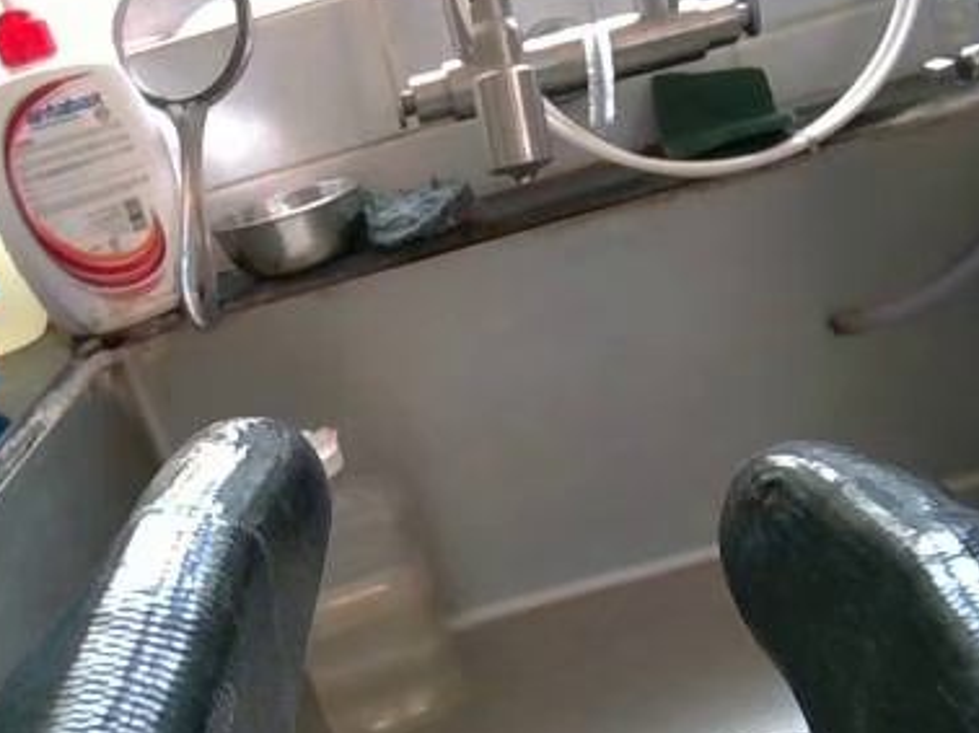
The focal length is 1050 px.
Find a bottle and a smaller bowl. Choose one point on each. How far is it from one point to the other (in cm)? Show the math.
Bottle: at (73, 151), depth ≈ 52.2 cm
Smaller bowl: at (301, 229), depth ≈ 53.6 cm
Gap across the image ≈ 11.8 cm
Depth gap = 53.6 - 52.2 = 1.4 cm
Straight-line distance = √(gap across the image² + depth gap²) = √(11.8² + 1.4²) = 11.9 cm
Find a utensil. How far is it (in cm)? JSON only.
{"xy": [182, 14], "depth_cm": 54.7}
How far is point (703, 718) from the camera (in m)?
0.50
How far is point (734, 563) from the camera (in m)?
0.10
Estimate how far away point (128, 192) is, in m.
0.53
